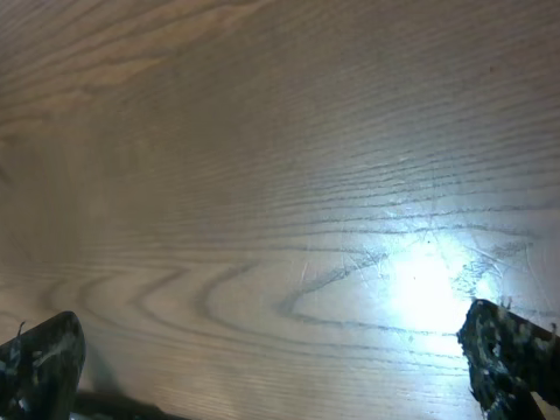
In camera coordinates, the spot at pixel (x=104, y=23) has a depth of 31 cm.
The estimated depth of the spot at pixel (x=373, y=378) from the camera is 31 cm.
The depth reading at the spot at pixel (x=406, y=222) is 25 cm.
